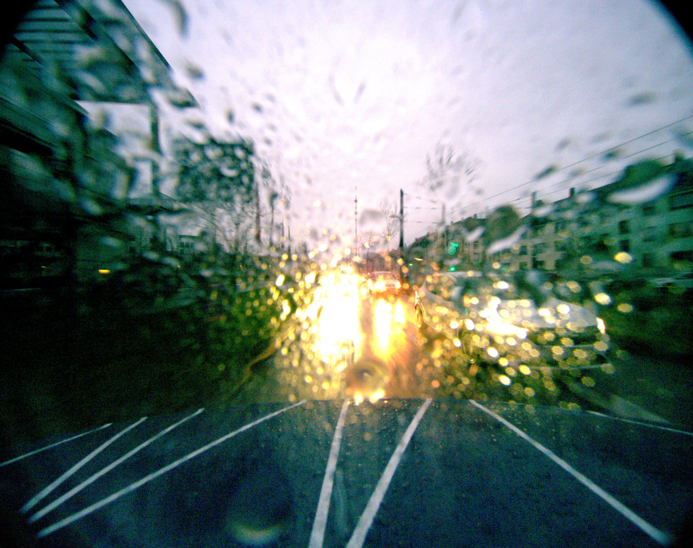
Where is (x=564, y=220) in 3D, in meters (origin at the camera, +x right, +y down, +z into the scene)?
(35.48, -9.16, 39.89)

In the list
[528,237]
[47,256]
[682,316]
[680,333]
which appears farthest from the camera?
[47,256]

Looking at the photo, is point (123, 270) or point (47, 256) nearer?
point (123, 270)

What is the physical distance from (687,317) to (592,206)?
40107 mm

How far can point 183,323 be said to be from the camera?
23.6 ft

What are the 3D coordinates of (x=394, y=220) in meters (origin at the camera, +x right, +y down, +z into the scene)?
(5.10, -6.18, 26.79)

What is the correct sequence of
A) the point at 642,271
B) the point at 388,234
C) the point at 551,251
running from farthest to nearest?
the point at 551,251, the point at 642,271, the point at 388,234

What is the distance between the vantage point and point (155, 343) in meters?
5.14

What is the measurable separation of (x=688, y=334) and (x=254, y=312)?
11.4 meters

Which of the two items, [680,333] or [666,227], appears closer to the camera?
[680,333]

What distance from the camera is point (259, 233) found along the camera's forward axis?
1785 cm

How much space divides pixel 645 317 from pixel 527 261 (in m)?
48.4

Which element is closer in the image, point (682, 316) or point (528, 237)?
point (682, 316)

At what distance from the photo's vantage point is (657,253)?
28.4 metres

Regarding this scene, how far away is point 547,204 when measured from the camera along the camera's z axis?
48.1m

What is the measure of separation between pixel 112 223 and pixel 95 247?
258cm

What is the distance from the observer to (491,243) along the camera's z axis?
69.3 m

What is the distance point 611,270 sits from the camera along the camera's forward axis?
3306 centimetres

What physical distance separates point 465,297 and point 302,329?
466 centimetres

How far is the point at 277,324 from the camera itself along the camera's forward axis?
707 centimetres

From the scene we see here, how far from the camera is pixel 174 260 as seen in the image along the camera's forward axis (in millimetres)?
19057

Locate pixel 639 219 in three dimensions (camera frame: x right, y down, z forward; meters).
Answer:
(36.04, -7.06, 30.09)

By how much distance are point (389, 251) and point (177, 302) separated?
19.8 m
